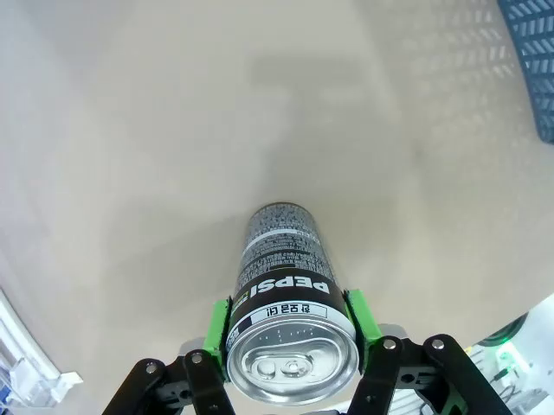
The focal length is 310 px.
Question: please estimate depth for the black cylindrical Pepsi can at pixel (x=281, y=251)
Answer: That's 14.8 cm.

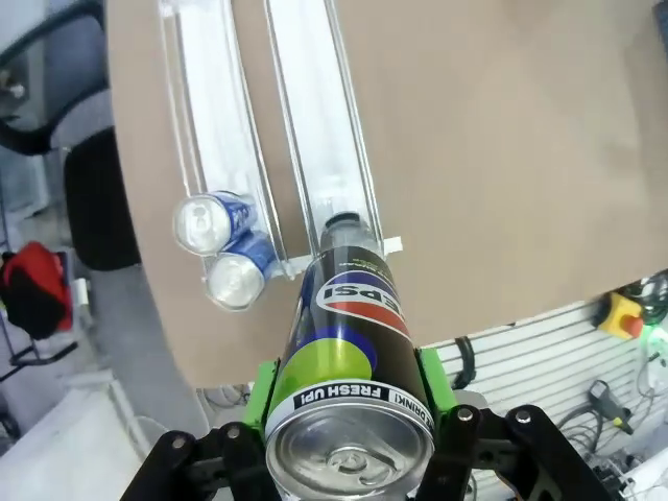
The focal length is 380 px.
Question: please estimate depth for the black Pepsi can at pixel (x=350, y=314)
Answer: That's 13.5 cm.

